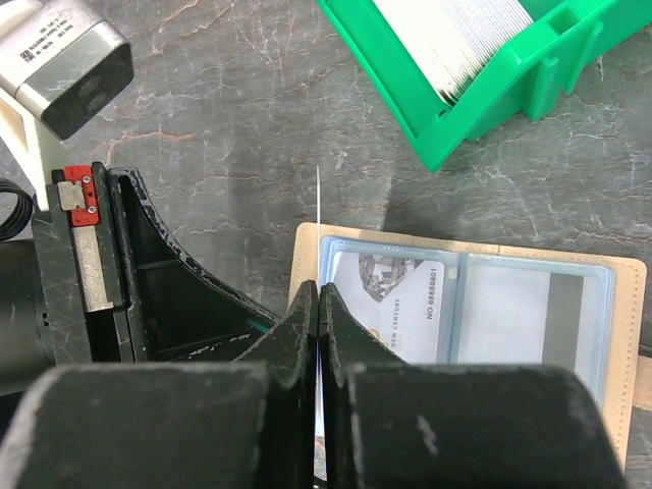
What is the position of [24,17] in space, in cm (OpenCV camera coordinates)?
(-9.7, -7.4, 12.8)

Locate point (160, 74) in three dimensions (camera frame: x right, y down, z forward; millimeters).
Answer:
(-119, -124, 287)

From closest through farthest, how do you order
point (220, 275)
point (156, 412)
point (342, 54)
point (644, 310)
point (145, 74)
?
1. point (156, 412)
2. point (644, 310)
3. point (342, 54)
4. point (220, 275)
5. point (145, 74)

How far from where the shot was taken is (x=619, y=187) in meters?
0.18

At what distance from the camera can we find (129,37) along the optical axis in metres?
0.30

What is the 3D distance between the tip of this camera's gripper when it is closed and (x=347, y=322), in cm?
4.5

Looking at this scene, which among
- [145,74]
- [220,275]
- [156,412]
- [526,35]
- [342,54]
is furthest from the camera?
[145,74]

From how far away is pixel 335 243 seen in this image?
208mm

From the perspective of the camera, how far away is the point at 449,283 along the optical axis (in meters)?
0.20

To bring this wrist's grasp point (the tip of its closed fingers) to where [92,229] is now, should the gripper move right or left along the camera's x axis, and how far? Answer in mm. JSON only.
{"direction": "left", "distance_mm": 75}

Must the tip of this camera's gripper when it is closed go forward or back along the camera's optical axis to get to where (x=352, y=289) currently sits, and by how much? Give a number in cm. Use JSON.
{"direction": "forward", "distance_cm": 5.2}

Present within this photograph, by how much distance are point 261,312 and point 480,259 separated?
0.358ft

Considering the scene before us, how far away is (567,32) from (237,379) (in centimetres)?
13.9

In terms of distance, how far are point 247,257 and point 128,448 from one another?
22.2 cm

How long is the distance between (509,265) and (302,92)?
15.4cm

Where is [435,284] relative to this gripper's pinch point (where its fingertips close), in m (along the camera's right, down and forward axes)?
(0.058, 0.002, 0.052)

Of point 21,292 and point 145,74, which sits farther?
point 145,74

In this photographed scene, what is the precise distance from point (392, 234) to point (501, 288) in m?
0.06

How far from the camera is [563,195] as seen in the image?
18.5cm

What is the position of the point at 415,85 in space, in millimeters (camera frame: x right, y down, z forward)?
(39, -69, 171)

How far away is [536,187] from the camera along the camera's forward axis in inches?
7.46

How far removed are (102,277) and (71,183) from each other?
1.26 inches

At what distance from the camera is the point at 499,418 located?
3.2 centimetres

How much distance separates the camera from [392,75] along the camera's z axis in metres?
0.18

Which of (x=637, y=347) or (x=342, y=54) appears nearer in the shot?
(x=637, y=347)

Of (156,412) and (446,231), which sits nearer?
(156,412)

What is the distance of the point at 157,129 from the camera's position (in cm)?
28.5
